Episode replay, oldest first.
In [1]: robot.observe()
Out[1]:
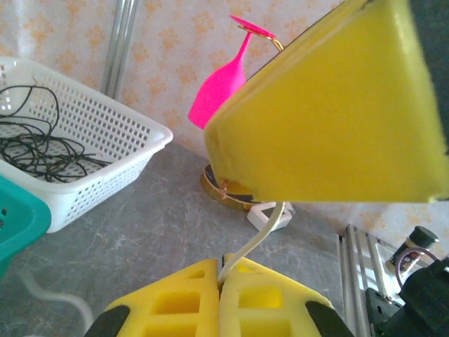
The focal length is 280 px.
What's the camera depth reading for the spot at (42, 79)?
around 20.2 in

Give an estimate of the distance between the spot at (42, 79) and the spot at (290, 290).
around 23.7 in

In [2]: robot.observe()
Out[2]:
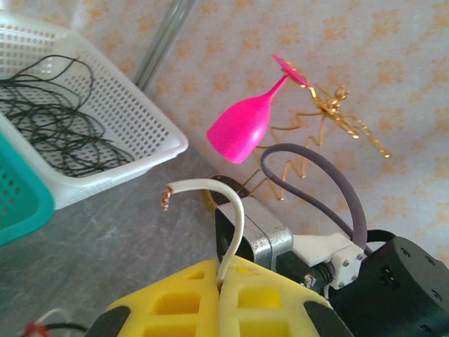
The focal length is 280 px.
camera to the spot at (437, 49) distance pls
around 19.9 in

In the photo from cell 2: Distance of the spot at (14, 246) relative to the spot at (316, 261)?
around 13.4 in

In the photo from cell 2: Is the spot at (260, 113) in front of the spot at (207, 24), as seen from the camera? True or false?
true

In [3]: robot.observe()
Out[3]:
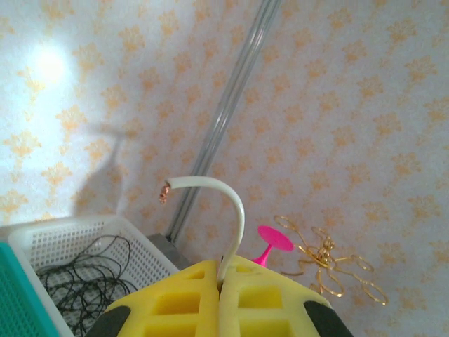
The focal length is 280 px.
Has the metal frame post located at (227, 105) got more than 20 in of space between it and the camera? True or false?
true

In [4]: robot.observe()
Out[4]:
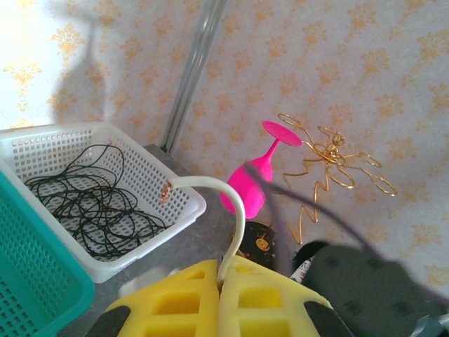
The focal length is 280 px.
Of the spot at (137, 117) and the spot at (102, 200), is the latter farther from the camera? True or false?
false

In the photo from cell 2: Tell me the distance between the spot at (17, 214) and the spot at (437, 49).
around 27.4 in

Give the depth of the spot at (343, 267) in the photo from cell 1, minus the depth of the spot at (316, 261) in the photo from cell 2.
15.6 in

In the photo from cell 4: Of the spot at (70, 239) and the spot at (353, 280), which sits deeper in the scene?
the spot at (70, 239)

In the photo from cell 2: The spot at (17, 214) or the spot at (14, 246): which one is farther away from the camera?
the spot at (14, 246)

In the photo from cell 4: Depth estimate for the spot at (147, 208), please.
around 24.3 in

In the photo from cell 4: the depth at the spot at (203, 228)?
around 25.7 in

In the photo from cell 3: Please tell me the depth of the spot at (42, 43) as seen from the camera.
around 17.5 in

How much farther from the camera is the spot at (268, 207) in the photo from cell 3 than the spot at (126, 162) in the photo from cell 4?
4.9 in

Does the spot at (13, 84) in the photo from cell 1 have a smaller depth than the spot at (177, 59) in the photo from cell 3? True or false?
true

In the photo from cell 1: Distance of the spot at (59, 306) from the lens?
around 10.8 in

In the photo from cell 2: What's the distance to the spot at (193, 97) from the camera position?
around 29.8 in

